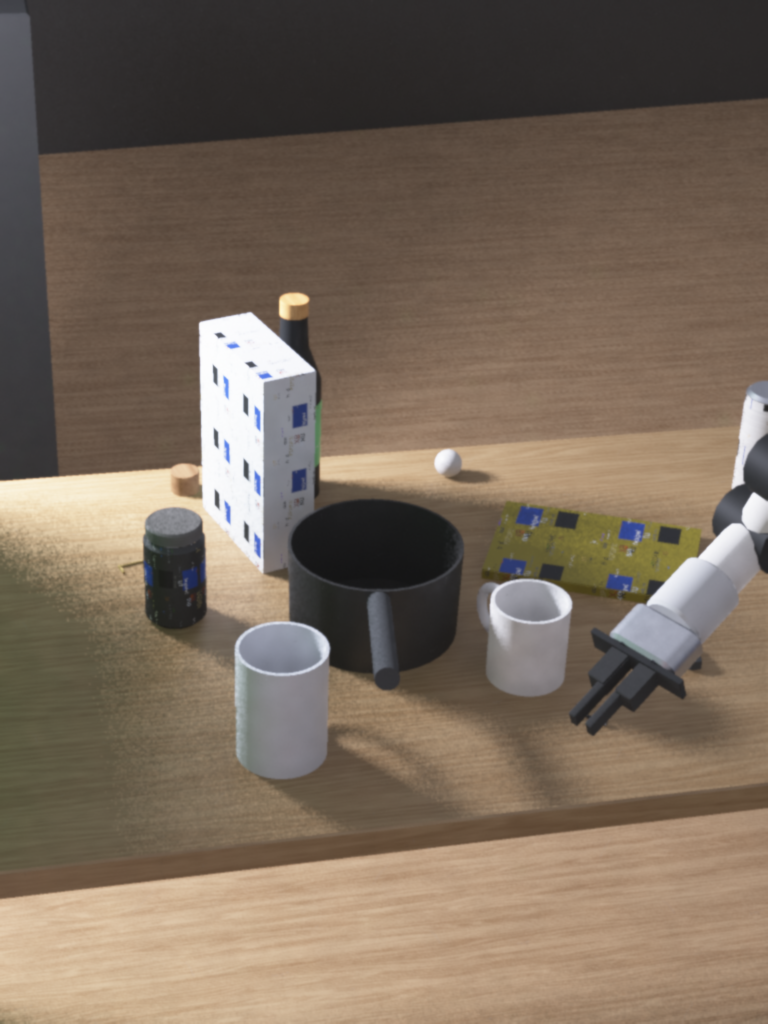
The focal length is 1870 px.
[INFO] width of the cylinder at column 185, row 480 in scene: 0.1 feet.
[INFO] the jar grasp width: 0.2 feet.
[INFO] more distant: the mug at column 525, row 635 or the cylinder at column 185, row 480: The cylinder.
